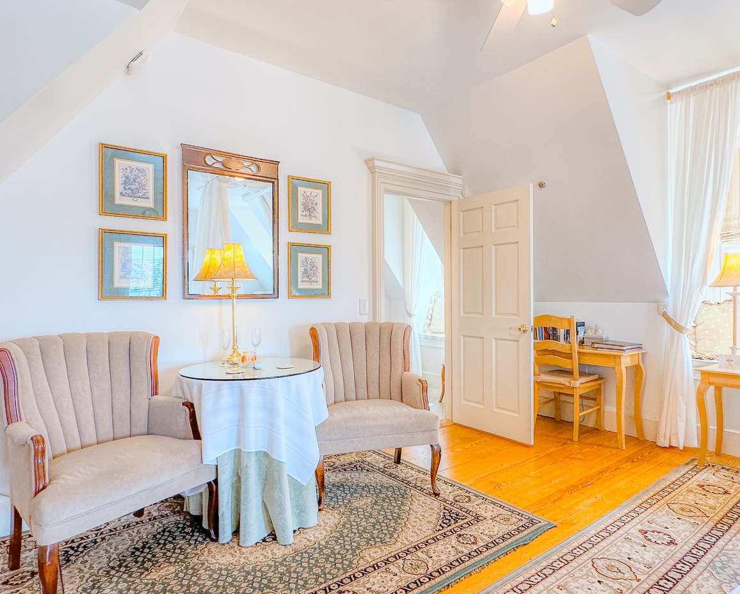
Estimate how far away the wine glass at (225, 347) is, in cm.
247.1
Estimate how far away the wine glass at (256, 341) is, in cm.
251.0
